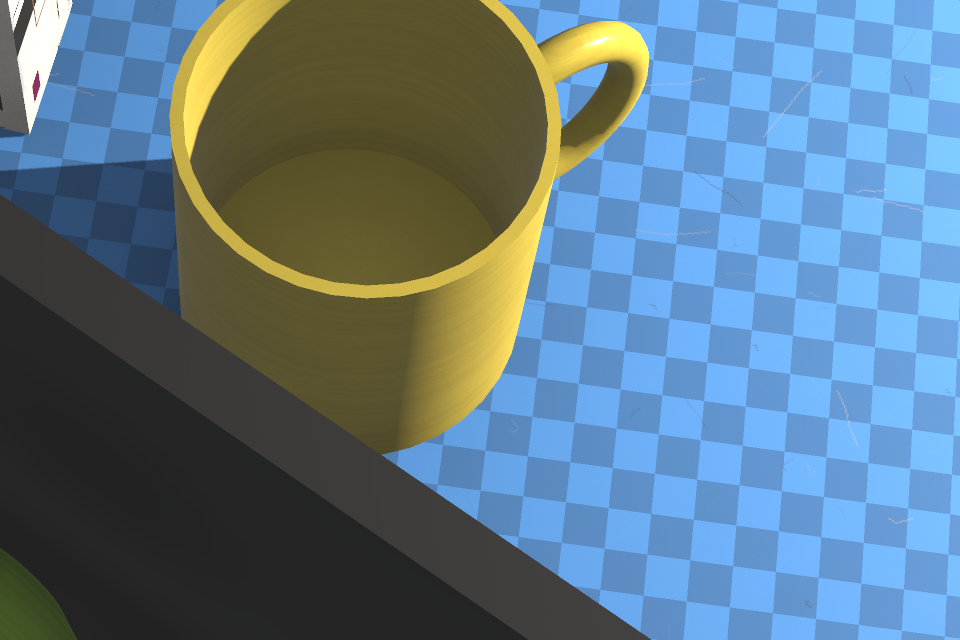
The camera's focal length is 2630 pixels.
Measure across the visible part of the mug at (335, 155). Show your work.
Actual span ≈ 9.0 cm
Endpoints: (176, 76), (535, 255)
Apparent span = √((535 - 176)² + (255 - 76)²) = 401 px
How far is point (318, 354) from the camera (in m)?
0.589
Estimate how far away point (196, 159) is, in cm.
61.6
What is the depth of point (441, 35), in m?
0.613
